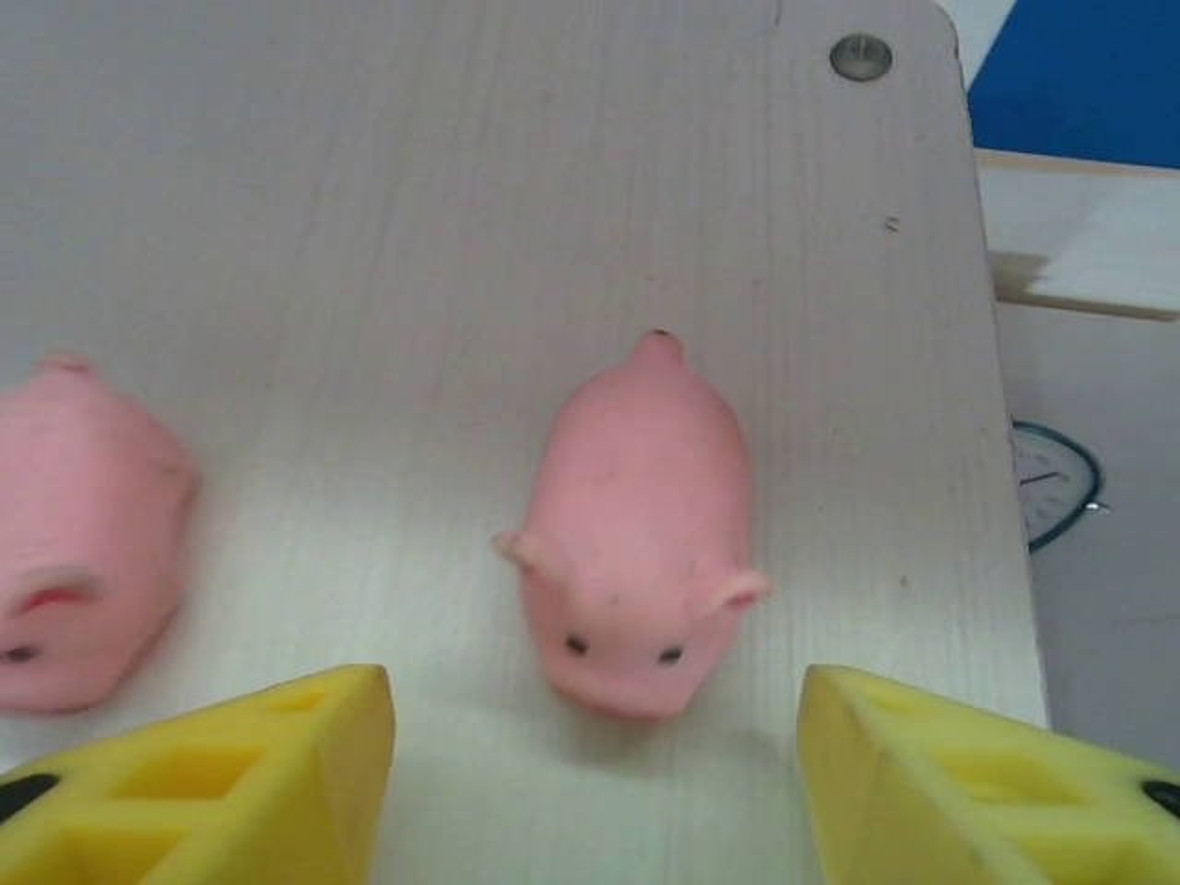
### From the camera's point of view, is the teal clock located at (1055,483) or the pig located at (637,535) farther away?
the teal clock

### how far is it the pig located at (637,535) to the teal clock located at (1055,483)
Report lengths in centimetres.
approx. 41.8 cm

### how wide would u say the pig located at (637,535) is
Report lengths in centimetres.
approx. 3.2 cm

